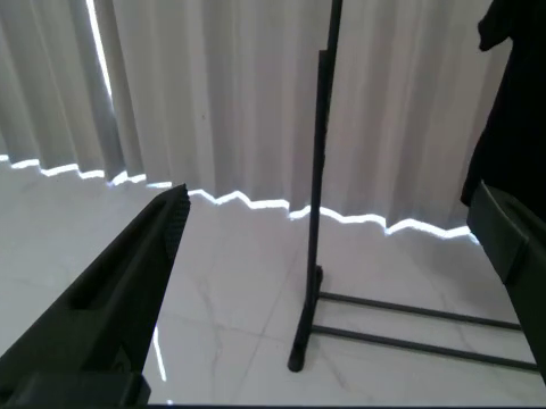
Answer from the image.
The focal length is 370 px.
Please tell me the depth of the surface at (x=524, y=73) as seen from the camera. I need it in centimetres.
Around 76.2 centimetres
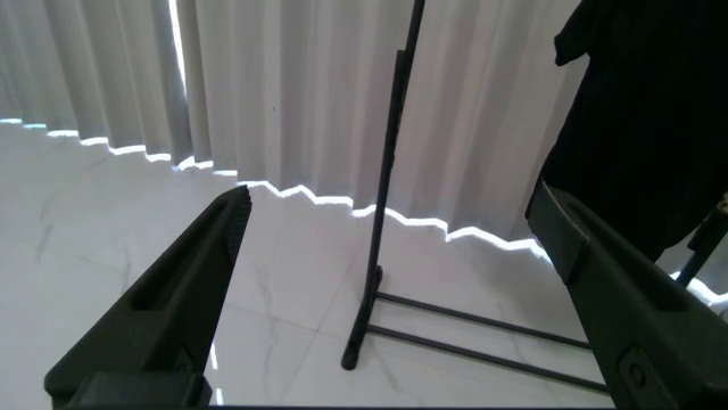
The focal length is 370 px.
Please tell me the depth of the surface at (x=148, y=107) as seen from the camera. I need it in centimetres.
Around 170.7 centimetres
